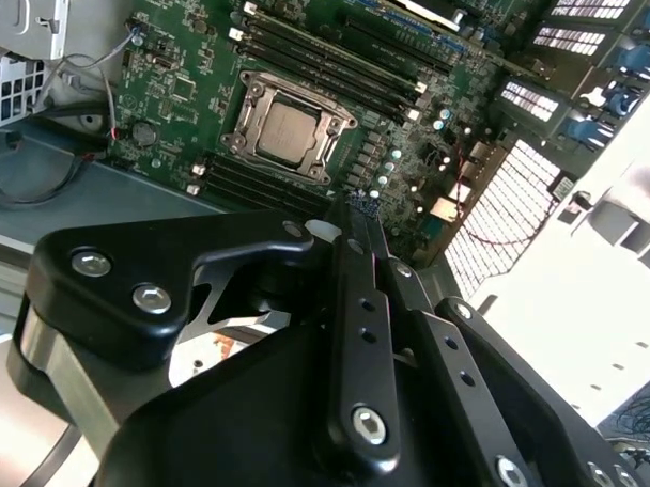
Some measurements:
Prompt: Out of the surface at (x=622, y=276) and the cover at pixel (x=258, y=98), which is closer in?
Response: The cover at pixel (x=258, y=98).

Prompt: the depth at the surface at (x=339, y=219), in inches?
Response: Approx. 5.7 in.

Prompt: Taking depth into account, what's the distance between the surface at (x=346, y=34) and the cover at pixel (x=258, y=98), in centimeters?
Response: Approx. 8.5 cm.

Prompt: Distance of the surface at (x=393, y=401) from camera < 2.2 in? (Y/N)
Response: N.

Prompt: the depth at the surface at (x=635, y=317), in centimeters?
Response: Approx. 48.4 cm.

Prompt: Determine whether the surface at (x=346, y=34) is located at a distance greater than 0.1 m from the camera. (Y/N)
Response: Y.

